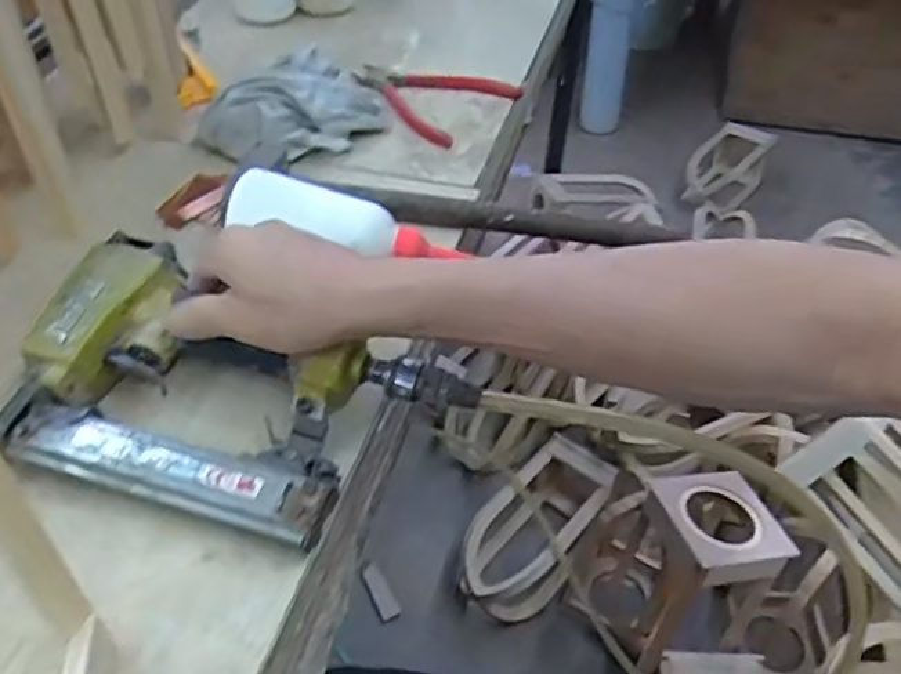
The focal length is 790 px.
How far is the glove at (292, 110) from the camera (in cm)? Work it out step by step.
Edge pixels: (207, 147), (350, 72)
Actual size parallel to the image plane ≈ 13.1 cm
Size in the image = √((350 - 207)² + (147 - 72)²) = 161 px
Distance from the camera = focal length · actual size / size in the image = 790 · 13.1 / 161 = 64.3 cm
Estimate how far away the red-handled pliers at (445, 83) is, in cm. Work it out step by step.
Edge pixels: (353, 75), (523, 93)
Actual size parallel to the image plane ≈ 15.1 cm
Size in the image = √((523 - 353)² + (93 - 75)²) = 171 px
Distance from the camera = focal length · actual size / size in the image = 790 · 15.1 / 171 = 69.8 cm
